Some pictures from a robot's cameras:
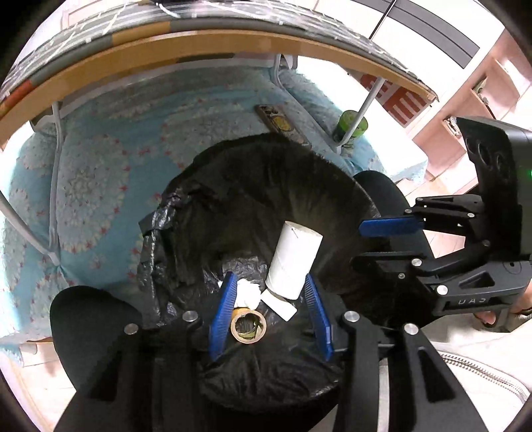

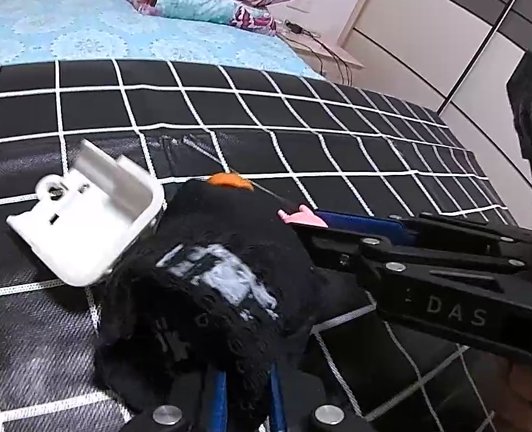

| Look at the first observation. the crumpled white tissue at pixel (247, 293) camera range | 26.7 centimeters |
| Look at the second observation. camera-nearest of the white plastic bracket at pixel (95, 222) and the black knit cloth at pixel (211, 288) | the black knit cloth |
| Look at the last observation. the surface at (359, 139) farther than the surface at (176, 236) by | 21.2 centimeters |
